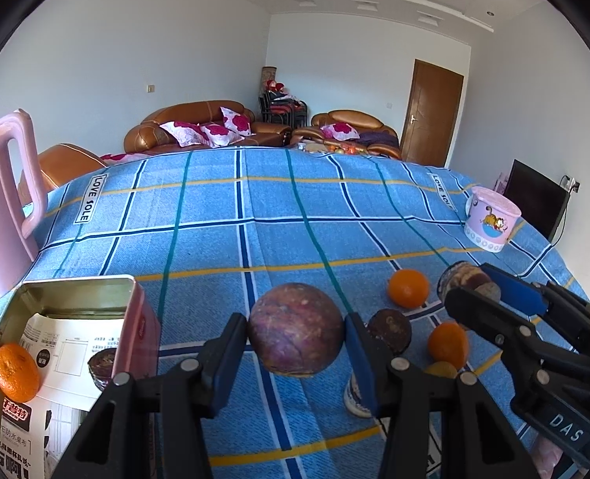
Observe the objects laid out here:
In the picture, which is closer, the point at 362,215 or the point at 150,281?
the point at 150,281

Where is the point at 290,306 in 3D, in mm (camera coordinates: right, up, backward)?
(-2, -30, -105)

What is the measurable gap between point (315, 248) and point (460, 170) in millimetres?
4101

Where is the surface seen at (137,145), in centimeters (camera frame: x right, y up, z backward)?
(-143.6, 89.9, -175.0)

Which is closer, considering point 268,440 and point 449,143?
point 268,440

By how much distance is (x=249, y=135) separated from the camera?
2720 millimetres

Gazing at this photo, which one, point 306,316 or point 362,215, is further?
point 362,215

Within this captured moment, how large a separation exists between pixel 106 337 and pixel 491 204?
490mm

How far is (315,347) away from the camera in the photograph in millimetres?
96

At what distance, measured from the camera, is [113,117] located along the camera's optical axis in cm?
158.7

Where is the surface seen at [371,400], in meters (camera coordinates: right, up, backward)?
(0.026, -0.053, -0.064)

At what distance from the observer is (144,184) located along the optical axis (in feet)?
0.95

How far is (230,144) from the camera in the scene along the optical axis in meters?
2.25

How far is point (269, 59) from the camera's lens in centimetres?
351.3

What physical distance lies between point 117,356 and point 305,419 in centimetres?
11.0

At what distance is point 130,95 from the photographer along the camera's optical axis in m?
1.66

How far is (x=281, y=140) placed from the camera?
3065 millimetres

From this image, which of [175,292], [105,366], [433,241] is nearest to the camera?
[105,366]

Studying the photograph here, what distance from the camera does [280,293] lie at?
0.11 metres

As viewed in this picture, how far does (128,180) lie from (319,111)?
4.13 m

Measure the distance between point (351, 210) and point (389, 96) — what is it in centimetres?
407.7

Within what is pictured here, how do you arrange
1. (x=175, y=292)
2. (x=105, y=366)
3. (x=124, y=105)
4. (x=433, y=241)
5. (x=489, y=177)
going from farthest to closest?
(x=489, y=177)
(x=124, y=105)
(x=433, y=241)
(x=175, y=292)
(x=105, y=366)

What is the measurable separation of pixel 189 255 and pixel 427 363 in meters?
0.24
